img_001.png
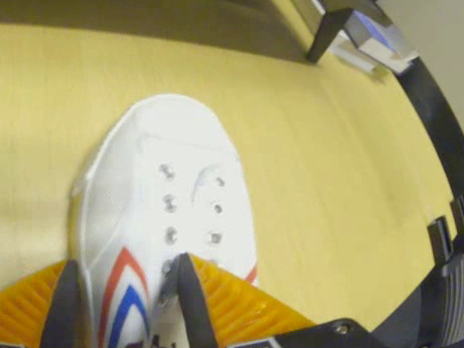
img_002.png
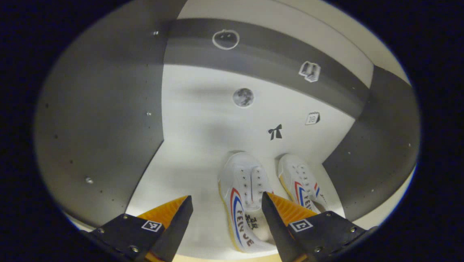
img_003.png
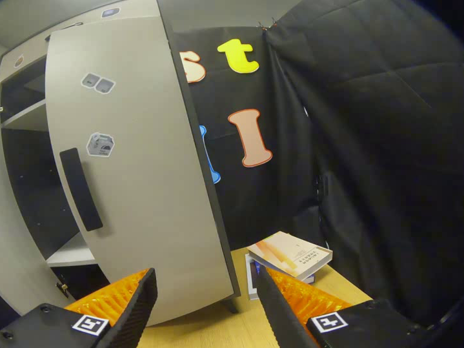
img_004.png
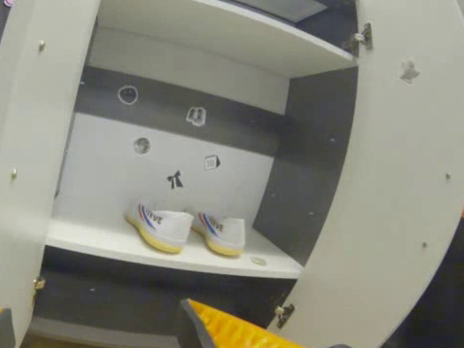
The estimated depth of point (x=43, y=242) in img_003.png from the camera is 35.6 cm.
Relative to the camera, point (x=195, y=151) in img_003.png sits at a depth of 38.0 cm.
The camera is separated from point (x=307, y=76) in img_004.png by 75.1 cm.
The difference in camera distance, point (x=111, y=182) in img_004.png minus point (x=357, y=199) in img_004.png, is 15.4 cm.
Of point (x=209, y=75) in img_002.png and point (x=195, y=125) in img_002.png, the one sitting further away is point (x=195, y=125) in img_002.png.
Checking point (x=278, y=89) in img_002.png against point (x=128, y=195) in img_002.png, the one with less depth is point (x=128, y=195) in img_002.png.
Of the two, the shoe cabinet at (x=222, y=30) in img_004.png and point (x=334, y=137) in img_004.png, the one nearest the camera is the shoe cabinet at (x=222, y=30) in img_004.png.
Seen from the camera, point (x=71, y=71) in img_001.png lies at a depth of 18.5 cm.
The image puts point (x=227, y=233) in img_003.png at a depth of 94.3 cm.
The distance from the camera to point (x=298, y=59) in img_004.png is 64.7 cm.
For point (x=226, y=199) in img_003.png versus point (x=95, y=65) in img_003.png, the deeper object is point (x=226, y=199) in img_003.png.
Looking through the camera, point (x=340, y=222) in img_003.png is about 94.0 cm away.
